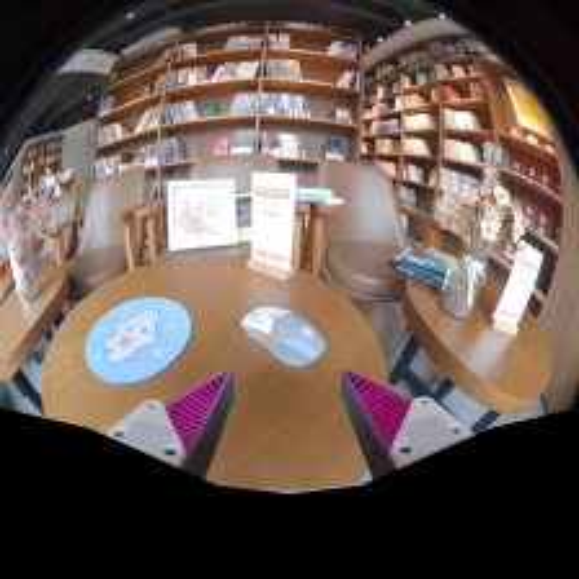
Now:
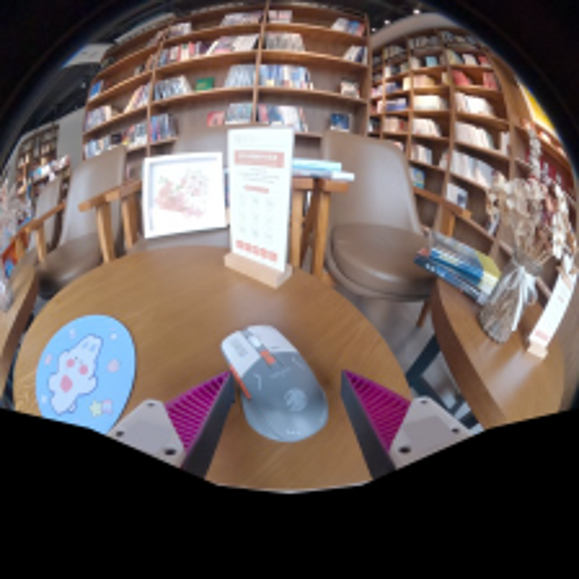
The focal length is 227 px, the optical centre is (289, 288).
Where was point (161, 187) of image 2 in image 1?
[183, 208]
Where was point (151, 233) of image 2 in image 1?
[174, 247]
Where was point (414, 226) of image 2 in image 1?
[399, 240]
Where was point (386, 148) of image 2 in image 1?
[374, 173]
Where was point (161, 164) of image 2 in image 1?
[182, 187]
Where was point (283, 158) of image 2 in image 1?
[289, 194]
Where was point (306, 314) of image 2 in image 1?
[305, 295]
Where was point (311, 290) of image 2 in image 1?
[309, 282]
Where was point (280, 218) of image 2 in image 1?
[287, 233]
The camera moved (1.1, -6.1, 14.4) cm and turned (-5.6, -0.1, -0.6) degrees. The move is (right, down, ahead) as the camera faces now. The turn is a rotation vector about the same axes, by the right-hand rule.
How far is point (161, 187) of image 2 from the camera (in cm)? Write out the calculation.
In image 1: (183, 208)
Lens distortion: too large to triangulate
Depth by eye ≈ 61.9 cm
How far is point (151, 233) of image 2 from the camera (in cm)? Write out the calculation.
In image 1: (174, 247)
Lens distortion: too large to triangulate
Depth by eye ≈ 62.6 cm
